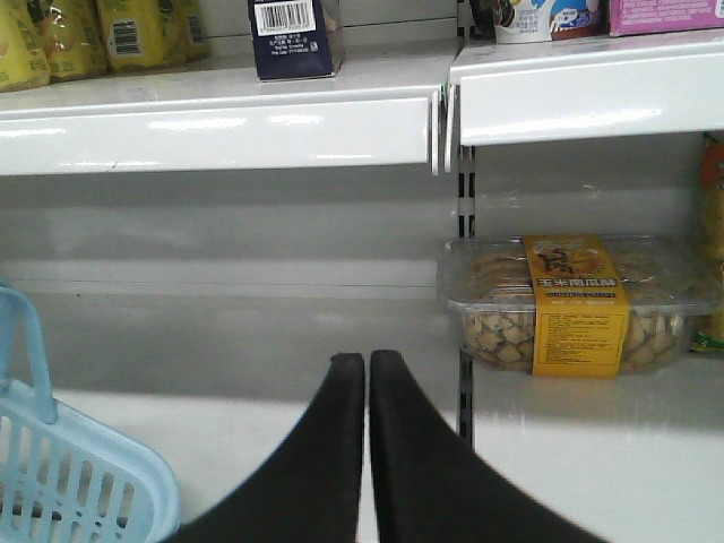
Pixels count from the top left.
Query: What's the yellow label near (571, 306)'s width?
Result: 2.9 inches
